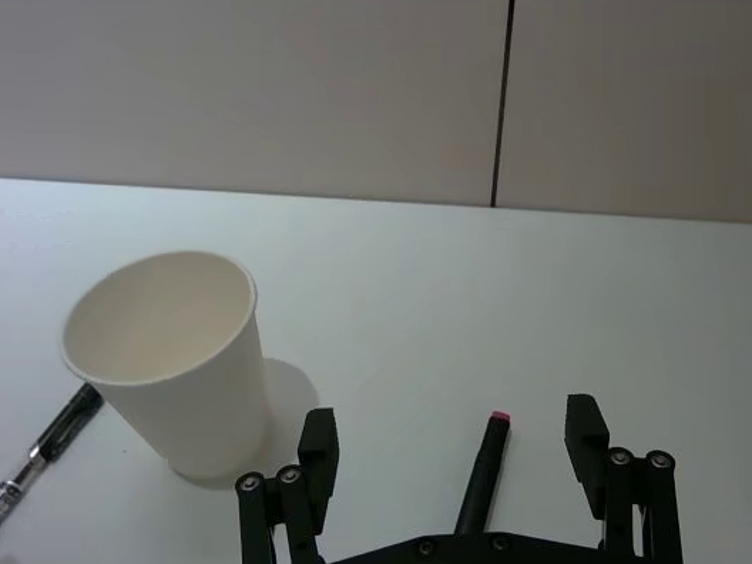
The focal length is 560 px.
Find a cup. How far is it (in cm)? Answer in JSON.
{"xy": [161, 338], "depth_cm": 31.2}
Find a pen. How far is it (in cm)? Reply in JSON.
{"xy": [86, 403], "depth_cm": 37.6}
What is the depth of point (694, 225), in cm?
52.5
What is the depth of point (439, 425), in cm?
38.4
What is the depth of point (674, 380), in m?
0.41
